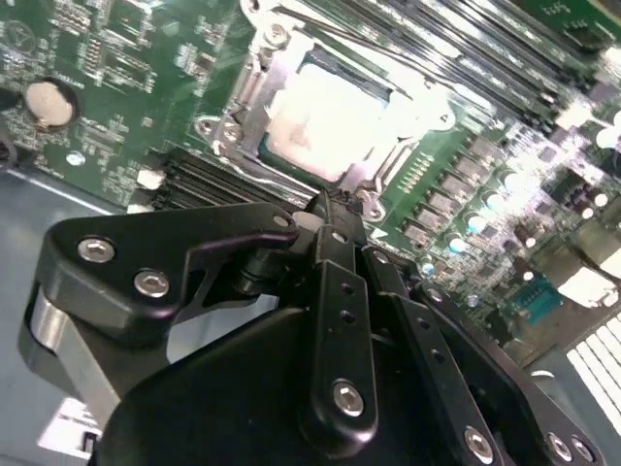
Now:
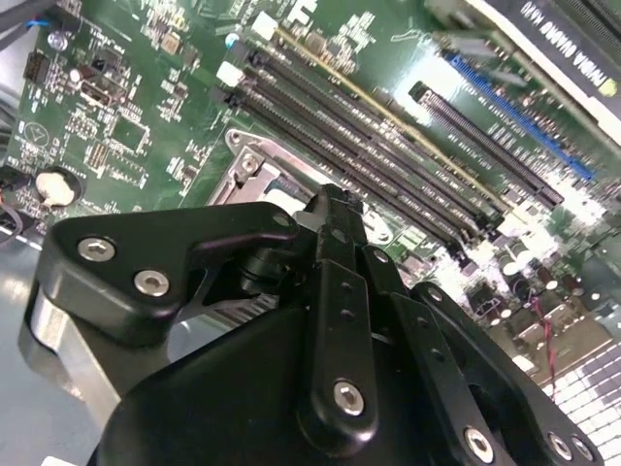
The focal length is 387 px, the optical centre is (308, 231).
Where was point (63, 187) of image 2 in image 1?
[58, 102]
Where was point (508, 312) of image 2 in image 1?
[605, 199]
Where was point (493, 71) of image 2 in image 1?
out of view
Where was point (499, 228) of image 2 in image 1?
[595, 76]
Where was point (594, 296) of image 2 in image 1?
out of view
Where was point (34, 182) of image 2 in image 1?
[25, 101]
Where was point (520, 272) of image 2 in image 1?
[615, 148]
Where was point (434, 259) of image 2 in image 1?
[506, 143]
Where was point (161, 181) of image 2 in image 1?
[172, 79]
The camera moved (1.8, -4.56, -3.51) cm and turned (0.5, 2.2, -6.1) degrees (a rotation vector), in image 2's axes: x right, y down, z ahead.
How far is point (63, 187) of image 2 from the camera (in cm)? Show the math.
Same point in image 1: (58, 102)
Lens distortion: small
Without the rotation = (58, 102) rotated by (-0.5, -2.2, 6.1) degrees = (53, 75)
Parallax in y = 75 − 187 = -112 px
Pixels from centre = 75 − 231 = -156 px
Depth = (focal length × move down − pixels from centre × move ahead) / parallax = (387 × (-4.56) − (-156) × (-3.51)) / (-112) = (-1764.72 − 547.56) / (-112) = -2312.28 / (-112) = 20.6 cm
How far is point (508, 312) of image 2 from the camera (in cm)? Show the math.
Same point in image 1: (605, 199)
Lens distortion: small
Without the rotation = (605, 199) rotated by (-0.5, -2.2, 6.1) degrees = (583, 233)
Parallax in y = 233 − 312 = -79 px
Pixels from centre = 233 − 231 = 2 px
Depth = (focal length × move down − pixels from centre × move ahead) / parallax = (387 × (-4.56) − 2 × (-3.51)) / (-79) = (-1764.72 − (-7.02)) / (-79) = -1757.7 / (-79) = 22.2 cm
